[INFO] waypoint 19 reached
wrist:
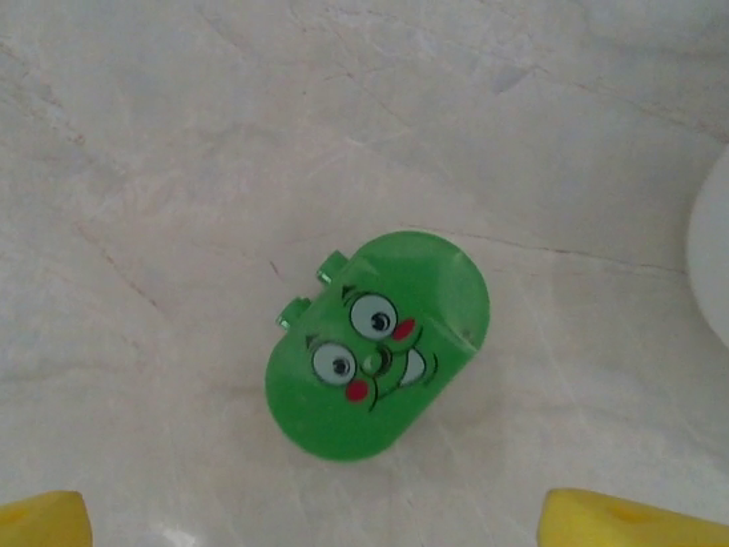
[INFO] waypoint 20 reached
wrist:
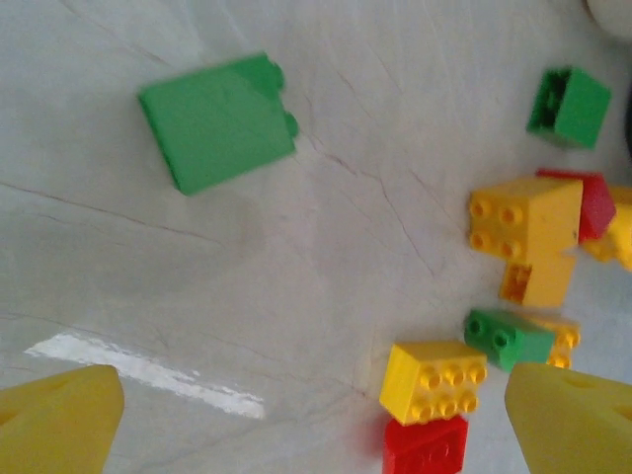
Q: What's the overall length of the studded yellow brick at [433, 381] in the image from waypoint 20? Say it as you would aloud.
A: Fifty-one millimetres.
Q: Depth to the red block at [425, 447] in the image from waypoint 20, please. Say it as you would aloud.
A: One hundred eighty-one millimetres.
